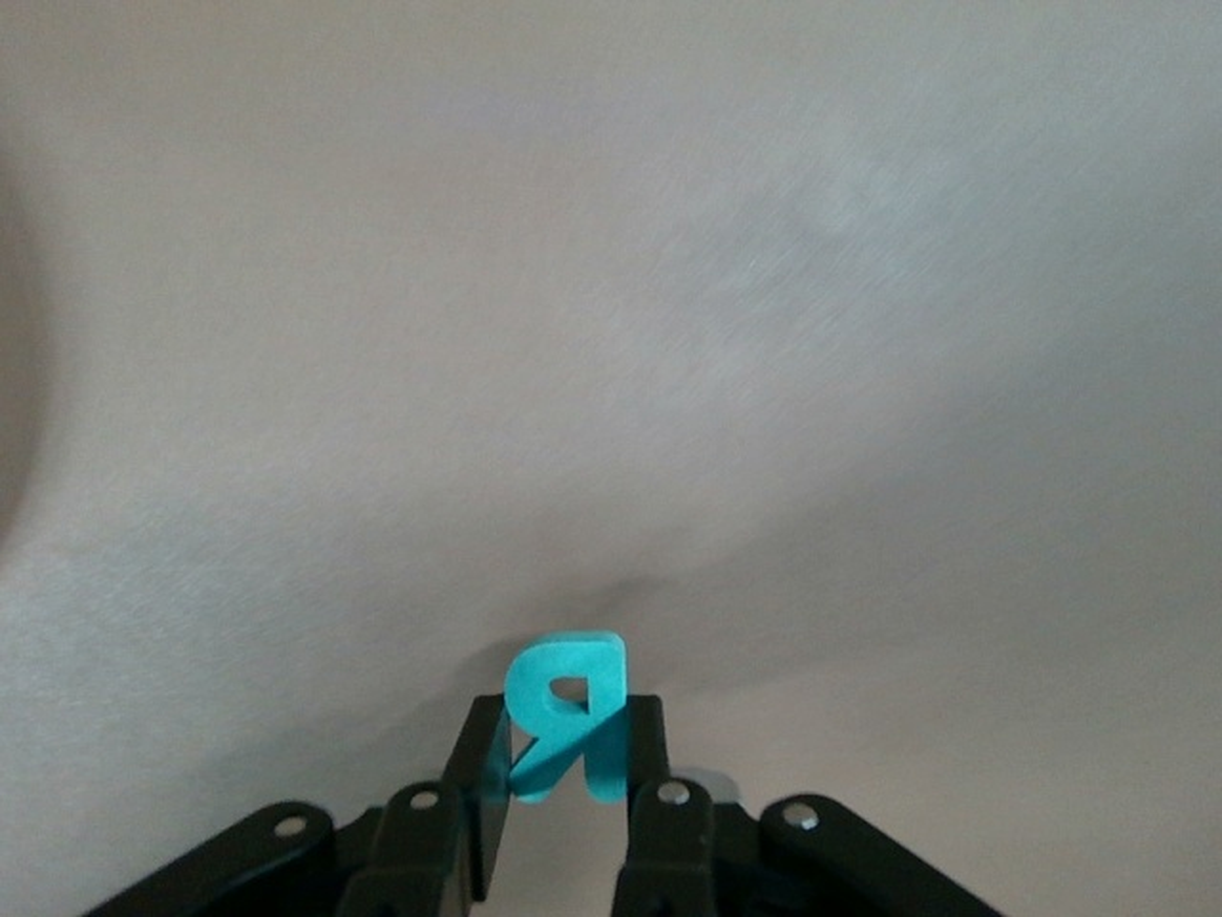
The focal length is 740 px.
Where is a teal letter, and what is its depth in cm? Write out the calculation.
Position in the image: (569, 730)
Opposite edges: (566, 633), (566, 770)
Span in the image = 770 - 633 = 137 px
True span ~ 2.8 cm
Depth = focal length * true span / span in the image = 740 * 2.8 / 137 = 15.1 cm
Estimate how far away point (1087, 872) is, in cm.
19.4
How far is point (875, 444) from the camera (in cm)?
18.7
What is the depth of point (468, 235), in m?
0.179
